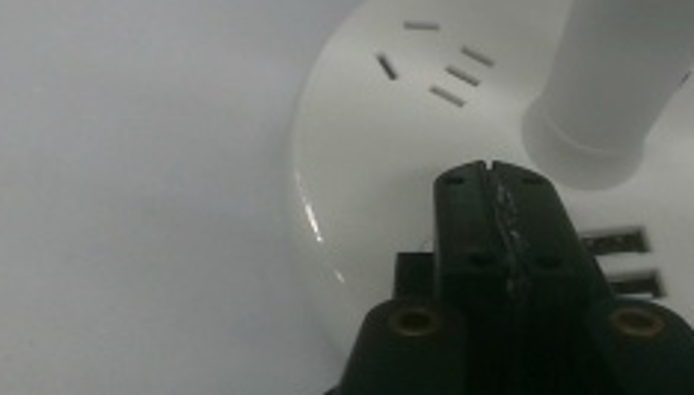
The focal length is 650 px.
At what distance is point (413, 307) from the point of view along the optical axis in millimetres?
74

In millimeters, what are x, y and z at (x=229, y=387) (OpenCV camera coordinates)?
(-23, 38, 135)

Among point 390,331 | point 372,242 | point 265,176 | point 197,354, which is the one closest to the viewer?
point 390,331

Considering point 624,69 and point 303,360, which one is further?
point 303,360

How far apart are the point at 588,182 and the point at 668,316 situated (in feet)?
0.172

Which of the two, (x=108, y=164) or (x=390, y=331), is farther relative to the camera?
(x=108, y=164)

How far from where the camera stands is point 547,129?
0.387 feet

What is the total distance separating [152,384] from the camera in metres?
0.136

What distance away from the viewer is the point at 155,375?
13.7cm

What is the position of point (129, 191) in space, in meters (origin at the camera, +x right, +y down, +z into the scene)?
(-0.050, -0.001, 0.158)

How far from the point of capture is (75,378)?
13.7cm

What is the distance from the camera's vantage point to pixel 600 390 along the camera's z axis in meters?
0.065

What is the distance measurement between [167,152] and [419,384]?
11.6cm

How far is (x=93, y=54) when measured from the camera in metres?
0.179

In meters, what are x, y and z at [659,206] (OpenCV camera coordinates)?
(0.060, 0.002, 0.117)

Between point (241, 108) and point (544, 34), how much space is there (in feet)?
0.255

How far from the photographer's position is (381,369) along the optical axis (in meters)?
0.065

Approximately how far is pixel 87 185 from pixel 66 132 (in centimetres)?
1.7

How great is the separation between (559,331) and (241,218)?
3.70 inches

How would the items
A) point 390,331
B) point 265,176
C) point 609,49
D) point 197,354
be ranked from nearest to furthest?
1. point 390,331
2. point 609,49
3. point 197,354
4. point 265,176

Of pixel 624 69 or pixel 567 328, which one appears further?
pixel 624 69

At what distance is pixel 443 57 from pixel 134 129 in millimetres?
80

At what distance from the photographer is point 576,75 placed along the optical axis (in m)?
0.104
